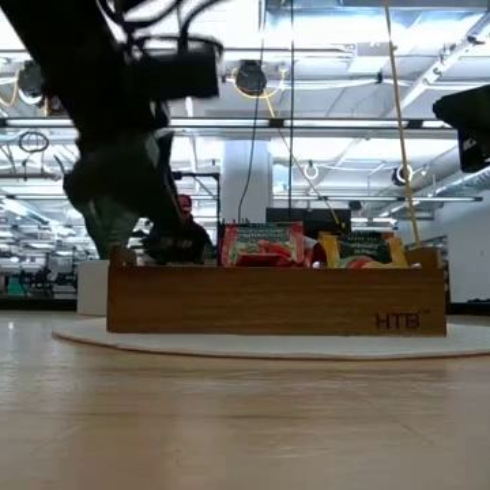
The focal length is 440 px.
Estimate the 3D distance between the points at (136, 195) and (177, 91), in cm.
7.9
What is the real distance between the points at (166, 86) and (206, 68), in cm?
2.8
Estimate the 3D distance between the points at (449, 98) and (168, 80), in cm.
24.4
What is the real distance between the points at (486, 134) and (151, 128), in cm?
29.7
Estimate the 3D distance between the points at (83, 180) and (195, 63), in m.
0.109
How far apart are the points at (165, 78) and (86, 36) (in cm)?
5.7
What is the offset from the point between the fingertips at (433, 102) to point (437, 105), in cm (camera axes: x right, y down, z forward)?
0.1, 0.4, -0.5
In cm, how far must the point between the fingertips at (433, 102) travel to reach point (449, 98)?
1.2
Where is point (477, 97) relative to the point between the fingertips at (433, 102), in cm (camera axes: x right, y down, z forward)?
3.0, -0.1, -1.2
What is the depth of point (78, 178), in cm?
24.9
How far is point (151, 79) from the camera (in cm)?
29.1
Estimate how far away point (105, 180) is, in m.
0.250
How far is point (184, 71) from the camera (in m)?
0.290
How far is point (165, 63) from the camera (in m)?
0.288
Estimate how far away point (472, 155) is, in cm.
46.0
